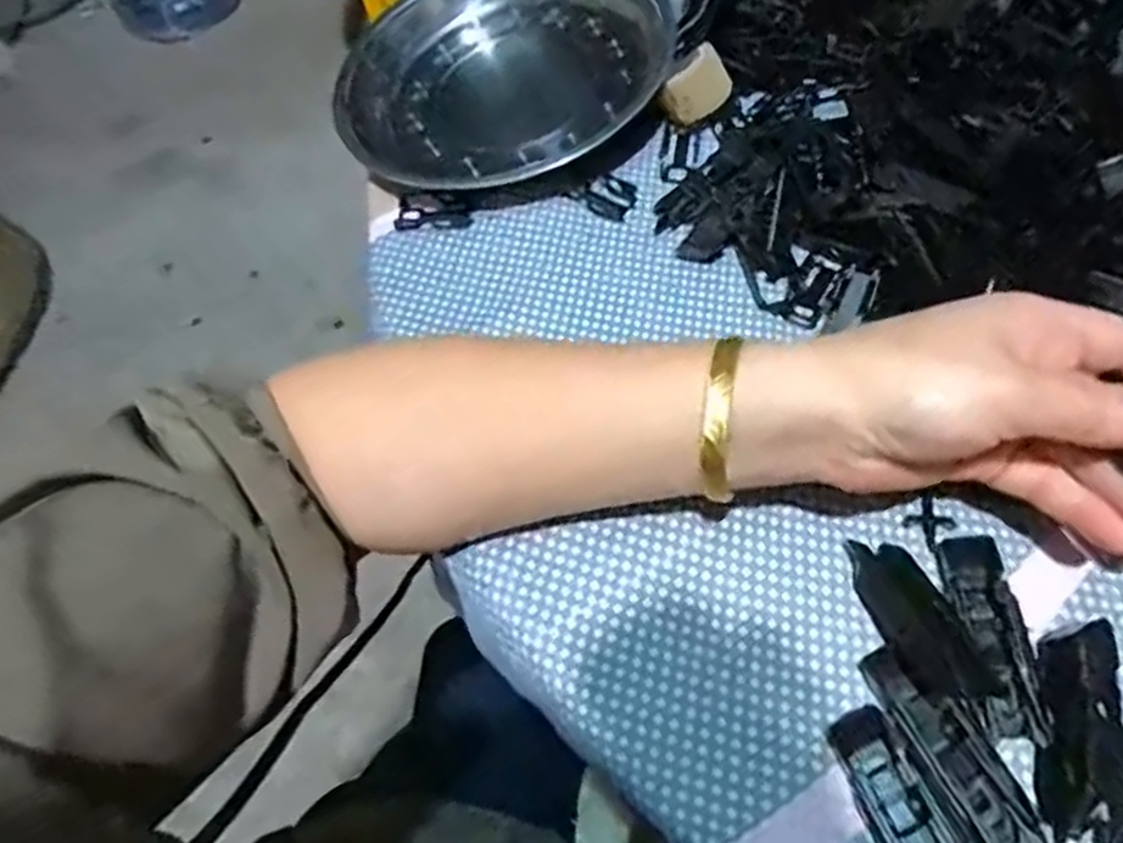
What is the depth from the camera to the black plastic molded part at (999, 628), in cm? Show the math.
Edges: (969, 536), (1037, 745)
Real span parallel to the image plane: about 7.5 cm
Span in the image = sqrt((1037 - 969)^2 + (745 - 536)^2) = 220 px
Focal length: about 820 px
Depth = focal length * real span / span in the image = 820 * 7.5 / 220 = 28.0 cm
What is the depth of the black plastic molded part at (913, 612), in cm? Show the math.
Edges: (860, 543), (956, 698)
Real span parallel to the image plane: about 6.4 cm
Span in the image = sqrt((956 - 860)^2 + (698 - 543)^2) = 182 px
Depth = focal length * real span / span in the image = 820 * 6.4 / 182 = 28.8 cm
